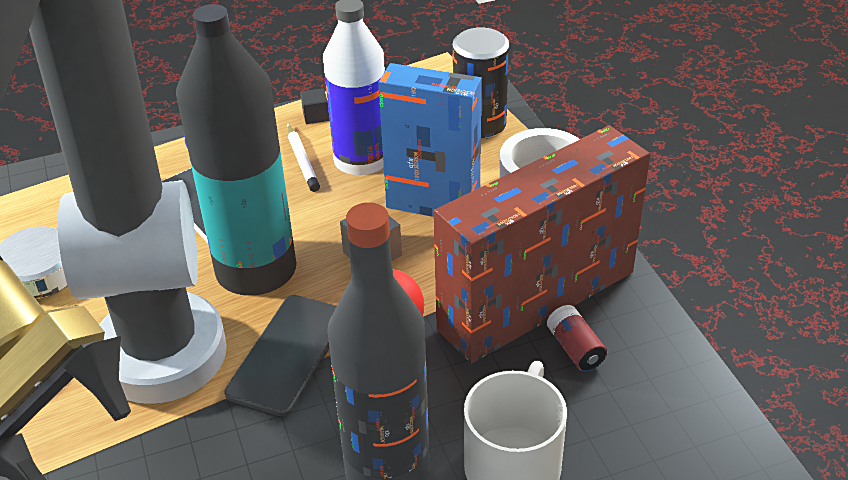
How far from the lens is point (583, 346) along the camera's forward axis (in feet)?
3.379

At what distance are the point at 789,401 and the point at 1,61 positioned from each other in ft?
5.439

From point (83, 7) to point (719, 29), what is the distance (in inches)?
96.51

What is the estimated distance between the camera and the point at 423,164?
46.14 inches

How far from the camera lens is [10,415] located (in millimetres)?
705

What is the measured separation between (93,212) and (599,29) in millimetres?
2286

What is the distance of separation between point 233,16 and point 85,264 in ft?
7.485

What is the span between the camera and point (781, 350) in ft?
6.917

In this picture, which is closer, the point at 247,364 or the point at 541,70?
the point at 247,364

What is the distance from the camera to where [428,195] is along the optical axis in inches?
47.23

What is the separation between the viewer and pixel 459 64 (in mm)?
1261

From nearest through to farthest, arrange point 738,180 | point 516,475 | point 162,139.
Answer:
point 516,475 < point 162,139 < point 738,180

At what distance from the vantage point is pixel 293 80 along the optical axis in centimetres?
284.3

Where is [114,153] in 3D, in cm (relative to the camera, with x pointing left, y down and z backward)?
(25.1, -7.0, -87.8)

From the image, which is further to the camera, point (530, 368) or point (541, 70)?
point (541, 70)

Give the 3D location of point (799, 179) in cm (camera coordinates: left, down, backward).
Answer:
(-86.5, -13.9, -249.1)

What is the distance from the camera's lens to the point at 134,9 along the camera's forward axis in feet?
10.282
